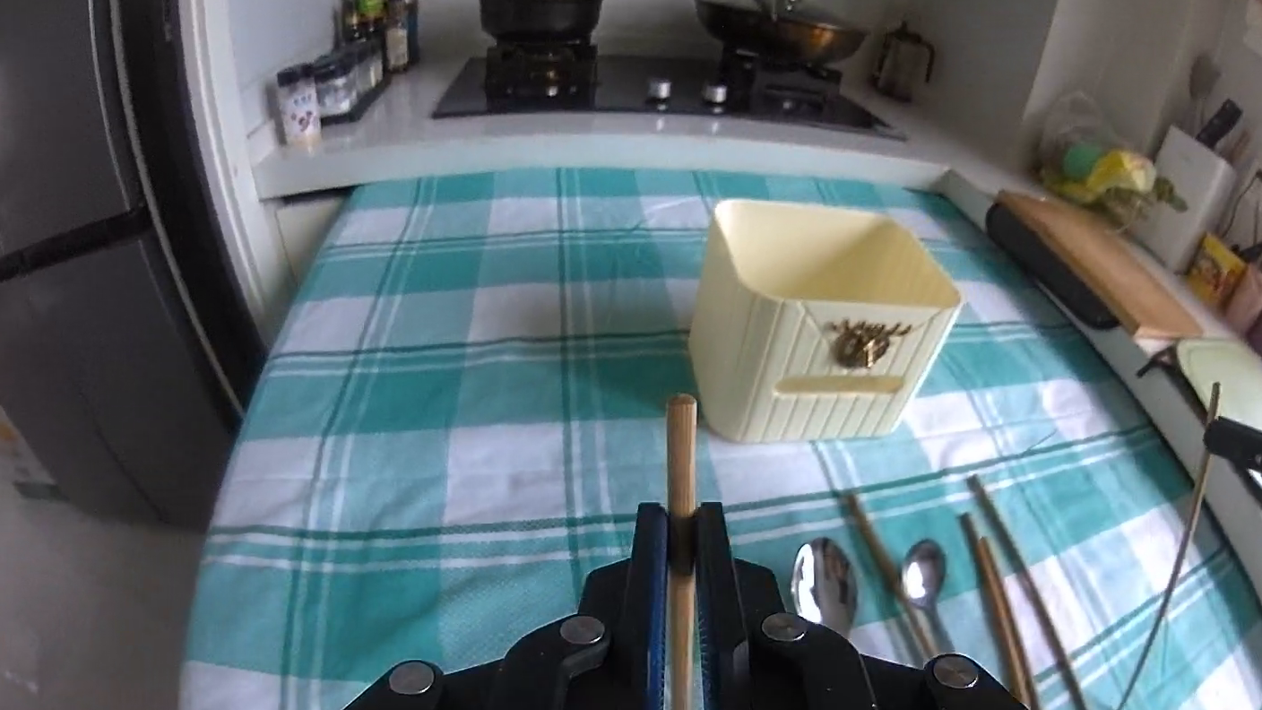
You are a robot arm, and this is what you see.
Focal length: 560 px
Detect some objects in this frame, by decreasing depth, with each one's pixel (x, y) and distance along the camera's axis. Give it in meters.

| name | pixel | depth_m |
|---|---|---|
| metal kettle | [903, 53] | 1.037 |
| black gas stove | [557, 77] | 0.789 |
| spice jar | [360, 53] | 0.665 |
| spice jar | [333, 73] | 0.592 |
| wooden cutting board | [1099, 255] | 0.577 |
| spice jar | [298, 104] | 0.547 |
| cream plastic box | [811, 322] | 0.315 |
| metal spoon | [923, 571] | 0.305 |
| metal spoon | [825, 580] | 0.295 |

